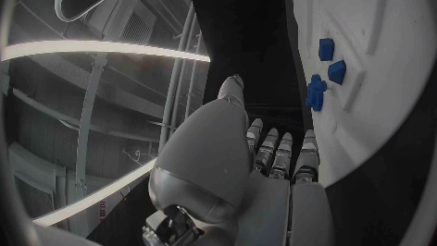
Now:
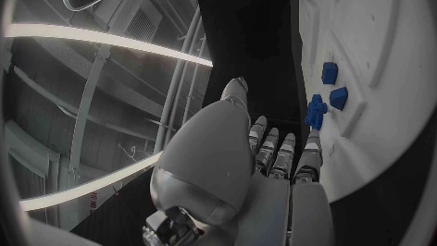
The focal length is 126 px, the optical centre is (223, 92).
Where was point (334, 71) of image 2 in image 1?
[331, 46]
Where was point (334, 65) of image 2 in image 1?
[330, 40]
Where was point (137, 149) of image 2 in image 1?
[141, 152]
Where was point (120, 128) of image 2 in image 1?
[123, 133]
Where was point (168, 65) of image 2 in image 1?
[165, 65]
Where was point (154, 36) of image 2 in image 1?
[149, 38]
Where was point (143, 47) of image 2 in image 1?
[140, 50]
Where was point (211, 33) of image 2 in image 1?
[206, 29]
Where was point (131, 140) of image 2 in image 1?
[134, 144]
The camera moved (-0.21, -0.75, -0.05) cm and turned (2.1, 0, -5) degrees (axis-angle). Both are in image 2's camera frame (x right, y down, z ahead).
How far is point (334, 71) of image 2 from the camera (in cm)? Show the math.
Same point in image 1: (331, 46)
Lens distortion: too large to triangulate
Estimated depth ≈ 11.3 cm
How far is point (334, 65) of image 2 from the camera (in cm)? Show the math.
Same point in image 1: (330, 40)
Lens distortion: too large to triangulate
Estimated depth ≈ 11.5 cm
